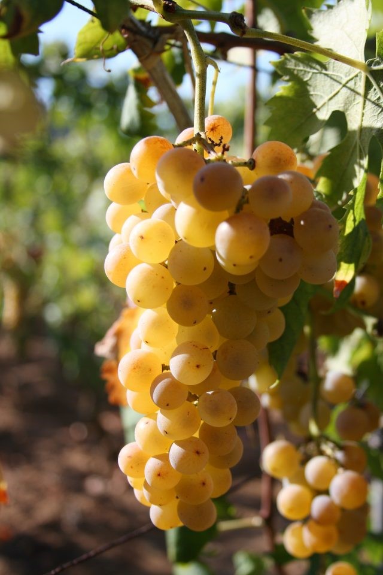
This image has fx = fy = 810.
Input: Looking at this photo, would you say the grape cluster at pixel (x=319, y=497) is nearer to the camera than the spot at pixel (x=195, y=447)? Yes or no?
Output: no
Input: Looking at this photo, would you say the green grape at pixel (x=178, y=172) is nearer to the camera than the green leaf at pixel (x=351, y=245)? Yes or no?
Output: yes
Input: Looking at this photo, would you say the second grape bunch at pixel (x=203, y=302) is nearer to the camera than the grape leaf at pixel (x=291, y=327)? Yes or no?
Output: yes
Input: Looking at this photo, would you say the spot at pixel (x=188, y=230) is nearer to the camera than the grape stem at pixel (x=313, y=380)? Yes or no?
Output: yes
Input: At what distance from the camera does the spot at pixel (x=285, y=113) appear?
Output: 0.375 metres.
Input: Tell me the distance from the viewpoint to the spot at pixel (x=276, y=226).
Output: I'd say 0.314 metres.
